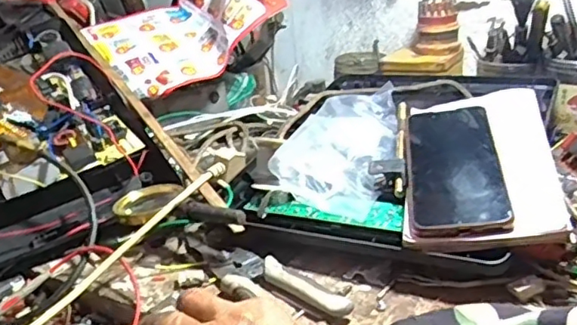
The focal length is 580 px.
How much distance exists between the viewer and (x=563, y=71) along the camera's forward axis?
74.5 centimetres

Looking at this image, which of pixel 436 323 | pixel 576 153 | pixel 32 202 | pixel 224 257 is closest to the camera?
pixel 436 323

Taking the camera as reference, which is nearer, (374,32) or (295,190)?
(295,190)

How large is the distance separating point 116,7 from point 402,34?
0.47 metres

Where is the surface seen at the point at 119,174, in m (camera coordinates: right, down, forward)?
(-0.181, 0.013, 0.624)

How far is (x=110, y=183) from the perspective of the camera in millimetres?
618

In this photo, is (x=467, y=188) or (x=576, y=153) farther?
(x=576, y=153)

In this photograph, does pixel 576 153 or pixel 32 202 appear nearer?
pixel 32 202

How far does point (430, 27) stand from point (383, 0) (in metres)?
0.13

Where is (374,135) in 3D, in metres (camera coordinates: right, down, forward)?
(0.092, -0.029, 0.628)

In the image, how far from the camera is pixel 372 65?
89.0cm

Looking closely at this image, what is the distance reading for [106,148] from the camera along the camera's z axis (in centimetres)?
63.0

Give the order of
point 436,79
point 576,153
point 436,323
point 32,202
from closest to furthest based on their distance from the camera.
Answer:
point 436,323 < point 32,202 < point 576,153 < point 436,79

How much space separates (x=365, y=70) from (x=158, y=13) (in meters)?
0.34

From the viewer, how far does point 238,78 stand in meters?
0.93

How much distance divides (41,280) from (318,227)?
25.6cm

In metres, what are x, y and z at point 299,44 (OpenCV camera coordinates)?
(0.019, -0.209, 1.031)

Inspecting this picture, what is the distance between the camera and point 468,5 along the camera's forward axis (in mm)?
871

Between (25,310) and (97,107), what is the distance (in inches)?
10.27

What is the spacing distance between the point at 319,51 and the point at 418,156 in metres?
0.53

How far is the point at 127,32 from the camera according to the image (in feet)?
2.80

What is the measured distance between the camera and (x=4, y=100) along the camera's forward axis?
2.250 feet

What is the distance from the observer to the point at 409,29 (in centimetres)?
91.9
